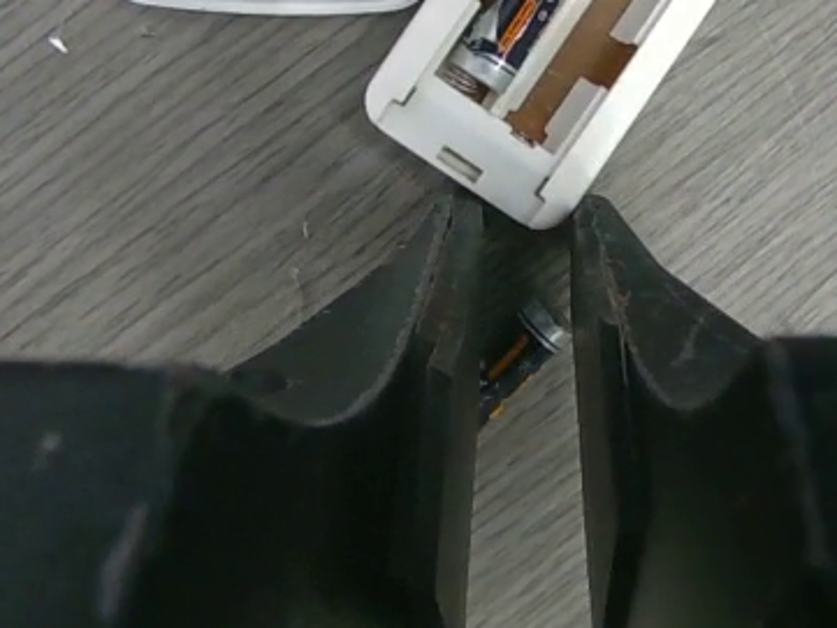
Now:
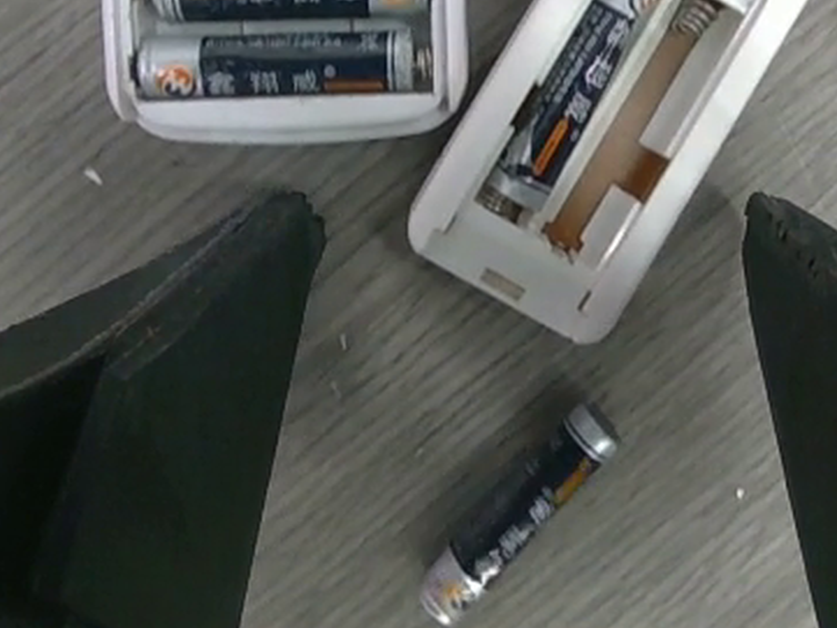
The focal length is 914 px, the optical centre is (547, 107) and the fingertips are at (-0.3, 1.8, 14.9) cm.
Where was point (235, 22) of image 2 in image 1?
out of view
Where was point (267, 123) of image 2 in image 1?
out of view
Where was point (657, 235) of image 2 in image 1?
[620, 124]
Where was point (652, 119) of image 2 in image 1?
[625, 12]
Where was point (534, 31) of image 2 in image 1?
out of view
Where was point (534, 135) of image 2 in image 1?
[501, 13]
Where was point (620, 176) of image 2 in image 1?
[588, 67]
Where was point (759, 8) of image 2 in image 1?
out of view
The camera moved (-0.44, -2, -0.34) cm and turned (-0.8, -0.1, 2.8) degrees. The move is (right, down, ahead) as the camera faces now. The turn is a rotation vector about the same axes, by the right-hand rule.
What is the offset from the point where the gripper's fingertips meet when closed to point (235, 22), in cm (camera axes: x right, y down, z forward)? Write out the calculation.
Same point in image 1: out of view, so can't triangulate
Estimated depth ~ 13.5 cm
Right of the camera = (x - centre x) * depth / focal length = (235 - 547) * 13.5 / 914 = -4.6 cm
Down from the camera = (y - centre y) * depth / focal length = (22 - 107) * 13.5 / 914 = -1.3 cm
From the fingertips = (right, down, depth) - fingertips = (-4.6, -1.3, 13.5) - (-0.3, 1.8, 14.9) = (-4.3, -3.1, -1.4) cm
Is that point where the fingertips would close? no
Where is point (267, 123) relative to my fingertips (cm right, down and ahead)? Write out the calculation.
Same point in image 1: out of view, so can't triangulate
Estimated depth ~ 13.4 cm
Right of the camera = (x - centre x) * depth / focal length = (267 - 547) * 13.4 / 914 = -4.1 cm
Down from the camera = (y - centre y) * depth / focal length = (123 - 107) * 13.4 / 914 = 0.2 cm
From the fingertips = (right, down, depth) - fingertips = (-4.1, 0.2, 13.4) - (-0.3, 1.8, 14.9) = (-3.8, -1.6, -1.5) cm
Is that point where the fingertips would close? no
